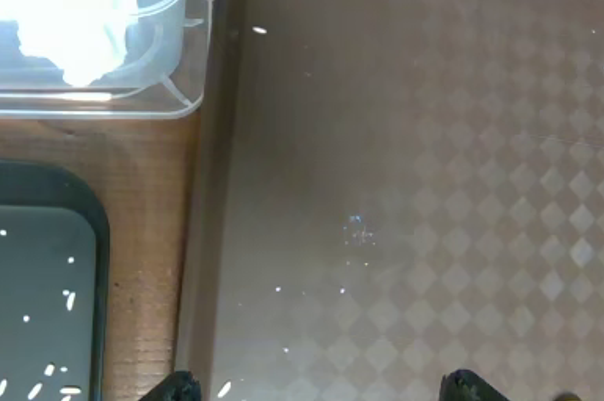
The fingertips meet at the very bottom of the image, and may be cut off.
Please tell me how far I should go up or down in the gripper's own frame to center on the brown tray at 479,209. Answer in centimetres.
down by 3.4 cm
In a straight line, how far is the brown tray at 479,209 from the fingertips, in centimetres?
about 17.6 cm
